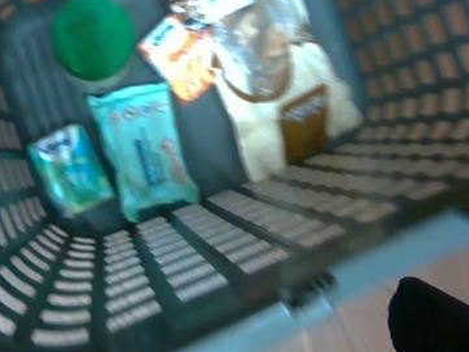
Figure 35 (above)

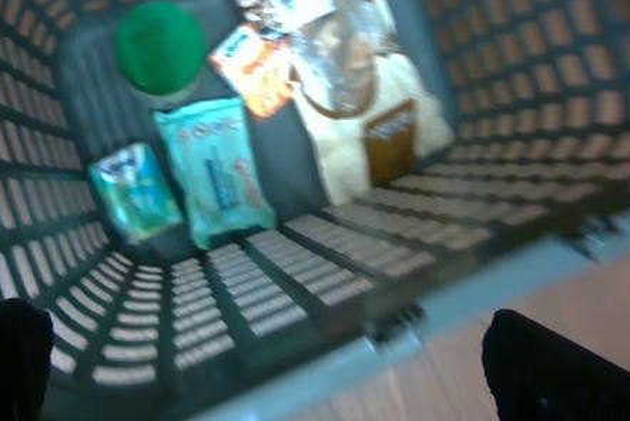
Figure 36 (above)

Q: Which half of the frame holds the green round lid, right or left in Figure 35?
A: left
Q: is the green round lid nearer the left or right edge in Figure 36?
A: left
